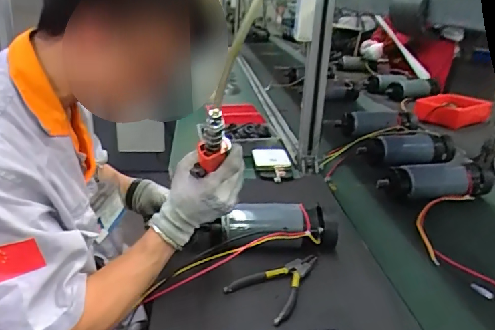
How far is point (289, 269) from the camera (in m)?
0.635
